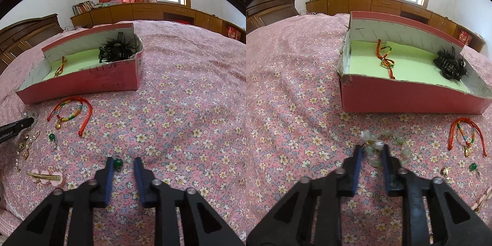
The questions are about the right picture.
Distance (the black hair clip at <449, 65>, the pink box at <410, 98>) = 175 mm.
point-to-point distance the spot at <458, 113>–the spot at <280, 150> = 234 mm.
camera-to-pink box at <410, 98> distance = 106 mm.
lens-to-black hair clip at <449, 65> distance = 177 mm.
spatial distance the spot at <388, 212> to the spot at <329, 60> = 218 mm.
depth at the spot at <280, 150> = 91 mm.
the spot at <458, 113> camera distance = 138 mm.
